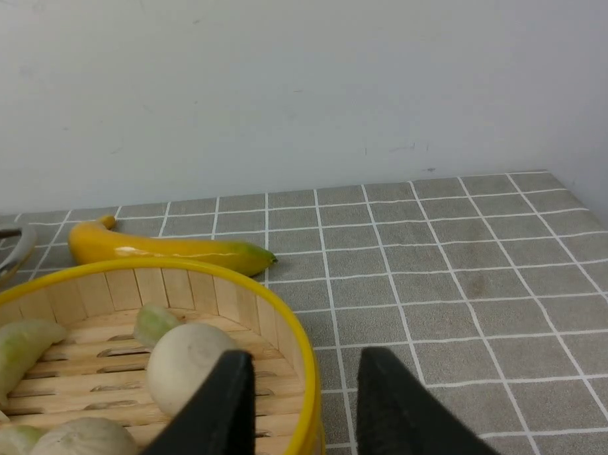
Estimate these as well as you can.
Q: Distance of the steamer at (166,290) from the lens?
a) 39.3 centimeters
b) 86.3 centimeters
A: a
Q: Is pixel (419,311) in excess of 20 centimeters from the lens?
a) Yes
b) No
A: a
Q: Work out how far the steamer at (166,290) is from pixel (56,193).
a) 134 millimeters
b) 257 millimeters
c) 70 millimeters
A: b
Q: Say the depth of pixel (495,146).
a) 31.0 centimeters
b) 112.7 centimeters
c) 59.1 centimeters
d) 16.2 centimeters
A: c
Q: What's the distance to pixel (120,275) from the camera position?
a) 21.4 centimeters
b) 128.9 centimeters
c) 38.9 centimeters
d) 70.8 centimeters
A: c
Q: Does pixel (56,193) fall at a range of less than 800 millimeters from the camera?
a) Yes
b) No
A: a
